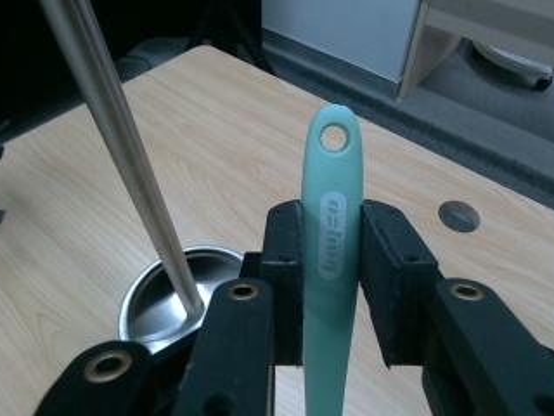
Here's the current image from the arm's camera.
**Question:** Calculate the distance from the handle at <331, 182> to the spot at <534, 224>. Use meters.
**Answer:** 0.447 meters

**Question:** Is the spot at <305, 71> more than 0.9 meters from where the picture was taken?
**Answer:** yes

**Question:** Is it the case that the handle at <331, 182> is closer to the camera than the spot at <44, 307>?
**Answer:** yes

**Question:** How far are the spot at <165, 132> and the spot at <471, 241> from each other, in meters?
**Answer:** 0.435 meters

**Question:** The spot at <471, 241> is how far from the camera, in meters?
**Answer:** 0.420 meters

